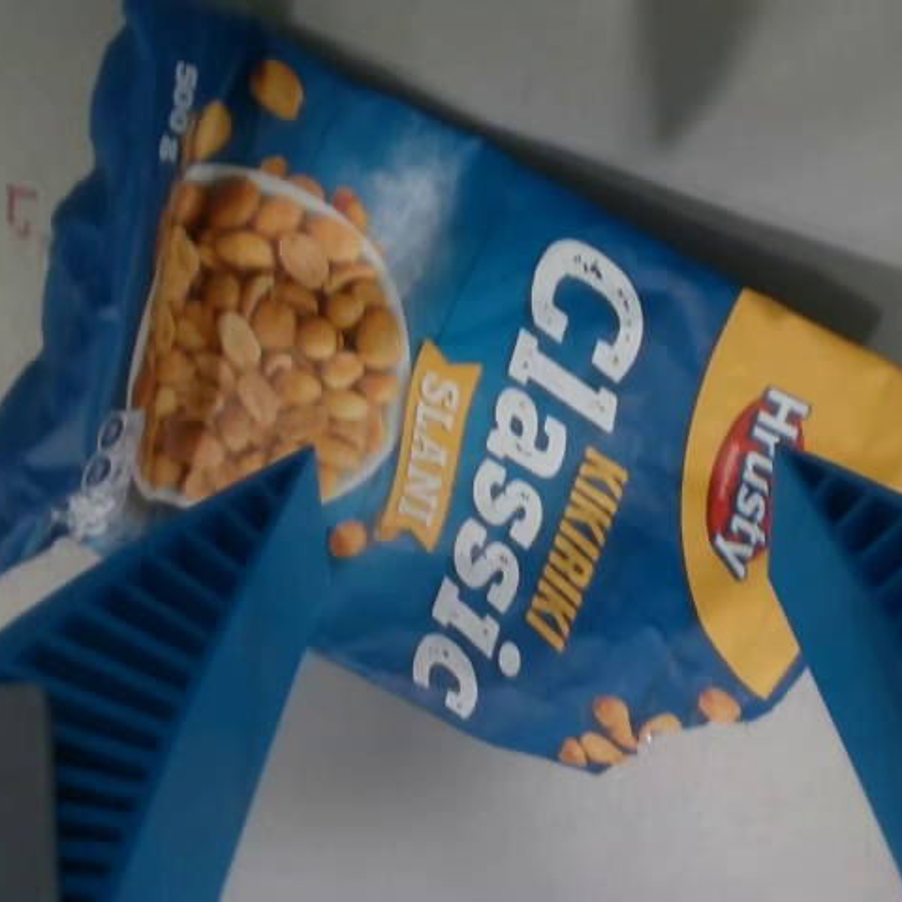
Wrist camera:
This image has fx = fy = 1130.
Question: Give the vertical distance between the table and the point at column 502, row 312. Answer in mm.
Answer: approx. 16 mm

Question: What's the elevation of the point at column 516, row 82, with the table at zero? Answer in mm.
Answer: approx. 0 mm

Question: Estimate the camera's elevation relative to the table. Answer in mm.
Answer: approx. 275 mm

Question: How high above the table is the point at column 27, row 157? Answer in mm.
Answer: approx. 0 mm

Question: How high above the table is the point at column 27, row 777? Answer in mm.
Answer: approx. 202 mm

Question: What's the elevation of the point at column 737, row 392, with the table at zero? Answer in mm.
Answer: approx. 24 mm

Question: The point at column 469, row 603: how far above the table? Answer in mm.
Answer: approx. 16 mm

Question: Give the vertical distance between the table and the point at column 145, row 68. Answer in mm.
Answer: approx. 26 mm

